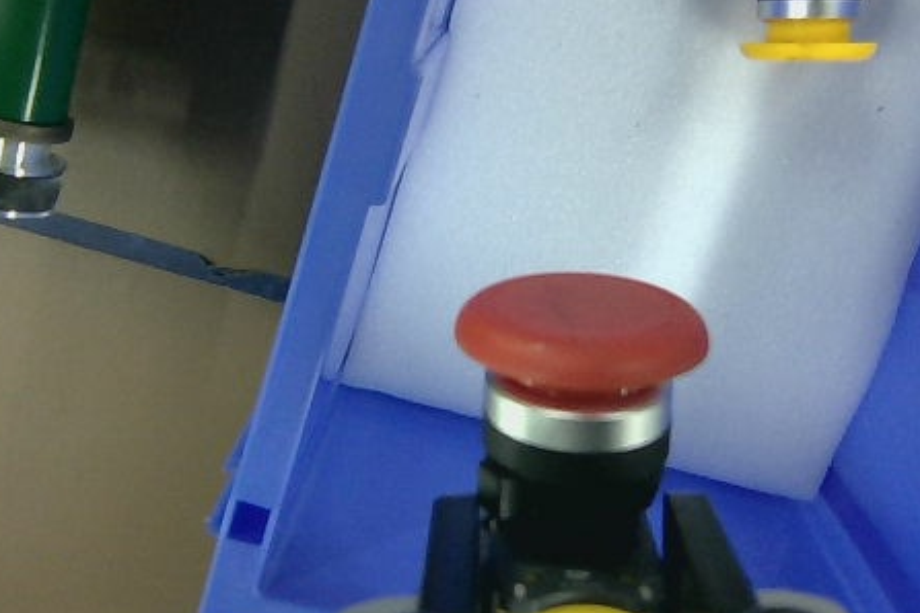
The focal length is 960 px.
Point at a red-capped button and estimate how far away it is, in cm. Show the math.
Location: (581, 340)
Edges: (457, 339), (706, 339)
Apparent size = 706 - 457 = 249 px
Real size ≈ 3.8 cm
Distance from the camera = focal length · real size / apparent size = 960 · 3.8 / 249 = 14.7 cm
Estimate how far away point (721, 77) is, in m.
0.305
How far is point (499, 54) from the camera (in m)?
0.302
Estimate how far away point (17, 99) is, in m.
0.265
